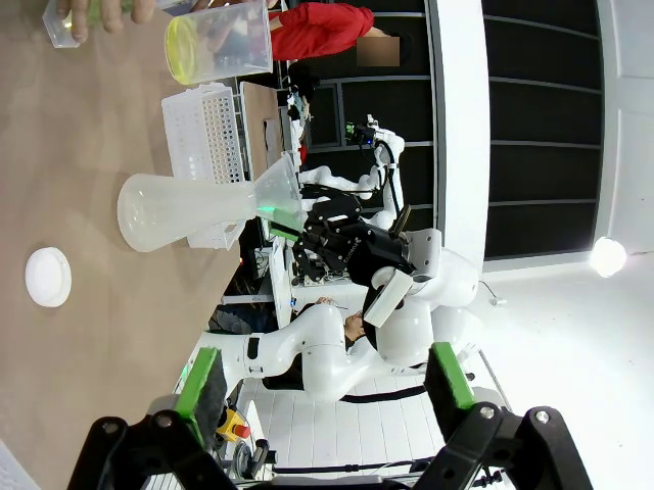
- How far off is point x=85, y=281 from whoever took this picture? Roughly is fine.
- 1 foot
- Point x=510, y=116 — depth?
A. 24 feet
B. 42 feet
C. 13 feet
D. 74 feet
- C
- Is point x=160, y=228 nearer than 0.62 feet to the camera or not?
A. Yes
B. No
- B
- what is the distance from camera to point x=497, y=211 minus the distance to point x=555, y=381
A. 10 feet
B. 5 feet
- B
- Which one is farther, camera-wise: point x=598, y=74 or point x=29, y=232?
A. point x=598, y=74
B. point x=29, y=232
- A
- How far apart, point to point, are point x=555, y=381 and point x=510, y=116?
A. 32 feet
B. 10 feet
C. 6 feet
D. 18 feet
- B
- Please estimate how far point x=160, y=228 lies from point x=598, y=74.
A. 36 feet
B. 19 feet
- B
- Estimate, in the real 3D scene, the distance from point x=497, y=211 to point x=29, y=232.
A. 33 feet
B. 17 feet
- B
